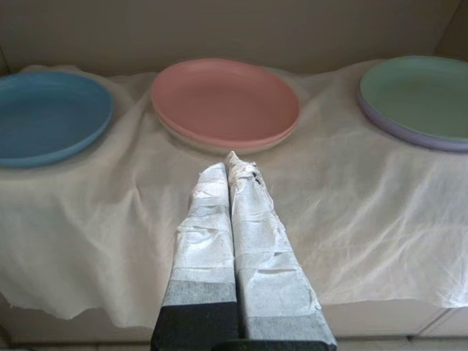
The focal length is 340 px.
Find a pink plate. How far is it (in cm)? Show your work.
Location: (226, 101)
Edge pixels: (151, 93), (298, 119)
Apparent size = √((298 − 151)² + (119 − 93)²) = 149 px
True size ≈ 18.5 cm
Distance from the camera = focal length × true size ÷ apparent size = 340 × 18.5 ÷ 149 = 42.2 cm
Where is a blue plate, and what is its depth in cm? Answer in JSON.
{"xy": [26, 116], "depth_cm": 43.8}
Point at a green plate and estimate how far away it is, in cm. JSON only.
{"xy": [441, 97], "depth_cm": 47.6}
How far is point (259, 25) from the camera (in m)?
0.563
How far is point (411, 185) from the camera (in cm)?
40.7
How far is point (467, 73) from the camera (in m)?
0.483
